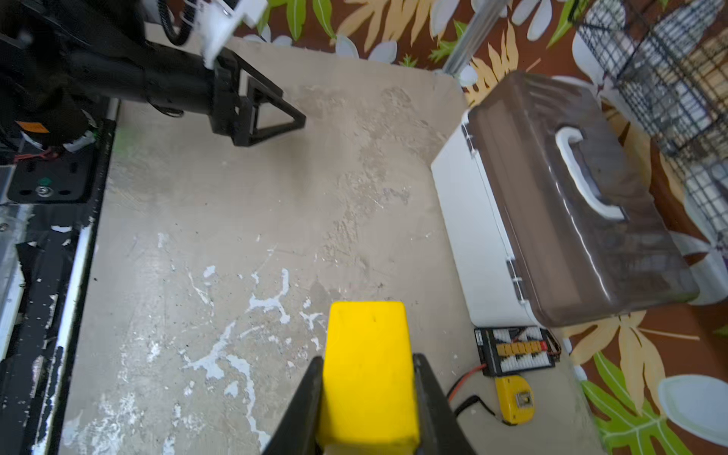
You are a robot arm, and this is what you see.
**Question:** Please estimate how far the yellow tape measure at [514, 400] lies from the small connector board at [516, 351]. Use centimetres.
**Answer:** ~6.7 centimeters

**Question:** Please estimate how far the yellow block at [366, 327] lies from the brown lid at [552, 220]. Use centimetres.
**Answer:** ~31.0 centimeters

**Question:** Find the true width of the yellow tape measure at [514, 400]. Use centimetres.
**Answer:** ~5.4 centimeters

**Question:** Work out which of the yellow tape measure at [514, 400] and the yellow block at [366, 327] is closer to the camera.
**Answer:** the yellow block

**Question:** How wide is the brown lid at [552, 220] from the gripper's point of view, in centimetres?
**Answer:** ~19.7 centimeters

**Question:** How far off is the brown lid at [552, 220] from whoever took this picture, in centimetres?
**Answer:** ~30.4 centimeters

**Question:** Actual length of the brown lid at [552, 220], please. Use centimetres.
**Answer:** ~30.5 centimeters

